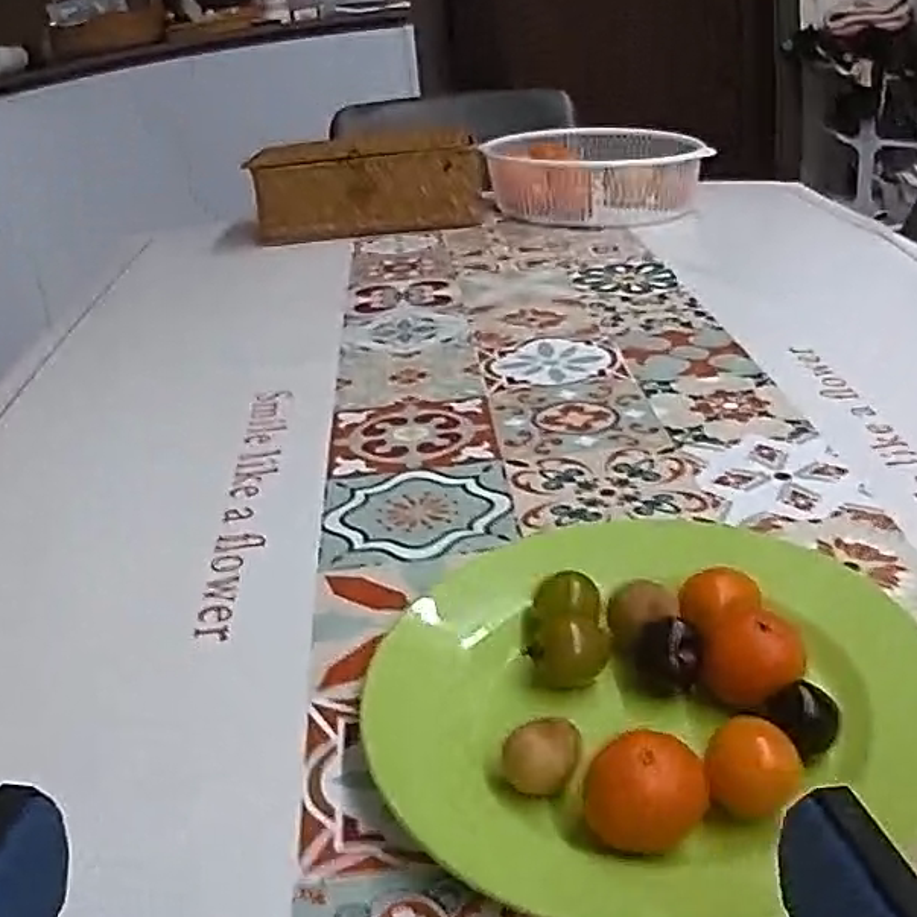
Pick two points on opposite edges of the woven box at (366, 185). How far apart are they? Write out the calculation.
Actual size: about 25.1 cm
Opposite edges: (254, 196), (480, 175)
Apparent size = sqrt((480 - 254)^2 + (196 - 175)^2) = 227 px
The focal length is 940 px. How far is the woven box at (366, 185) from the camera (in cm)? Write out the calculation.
Distance = focal length * actual size / apparent size = 940 * 25.1 / 227 = 103.9 cm
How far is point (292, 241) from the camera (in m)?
1.006
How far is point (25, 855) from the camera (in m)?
0.100
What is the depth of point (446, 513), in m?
0.481
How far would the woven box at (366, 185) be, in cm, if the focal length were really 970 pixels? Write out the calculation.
Distance = focal length * actual size / apparent size = 970 * 25.1 / 227 = 107.3 cm
